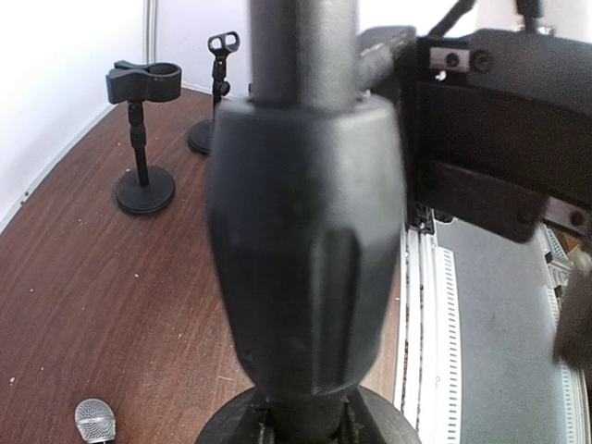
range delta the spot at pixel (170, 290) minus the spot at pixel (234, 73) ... -32.7 cm.
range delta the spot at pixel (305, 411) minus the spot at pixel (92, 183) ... -41.4 cm.
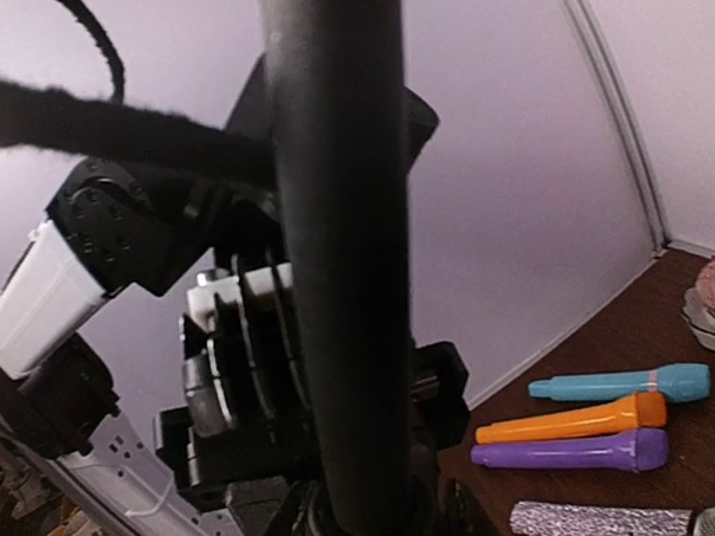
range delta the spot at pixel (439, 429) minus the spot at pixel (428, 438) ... 2.5 cm.
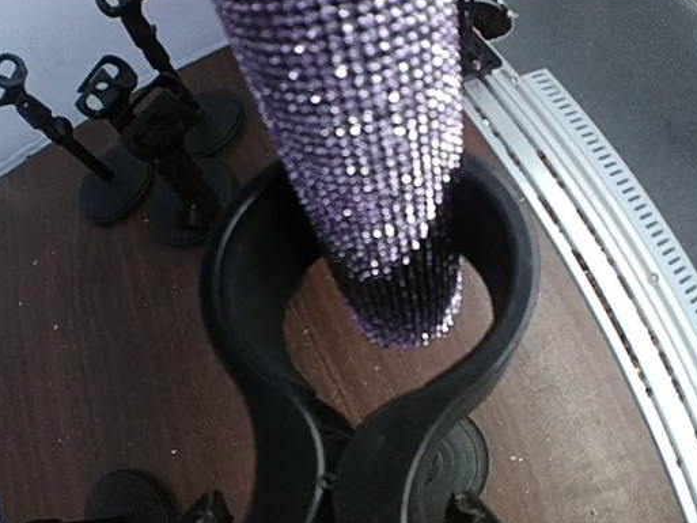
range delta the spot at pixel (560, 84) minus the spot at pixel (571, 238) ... 7.4 cm.
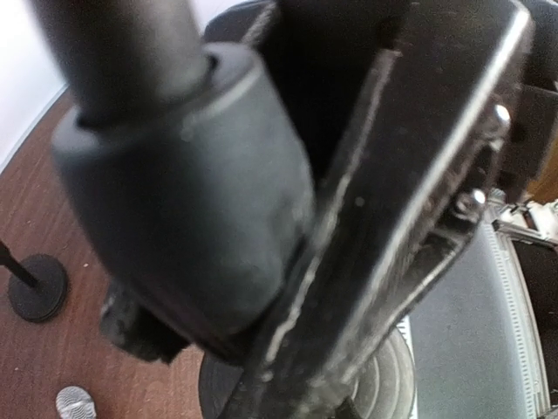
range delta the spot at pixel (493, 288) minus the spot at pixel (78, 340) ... 25.1 cm.
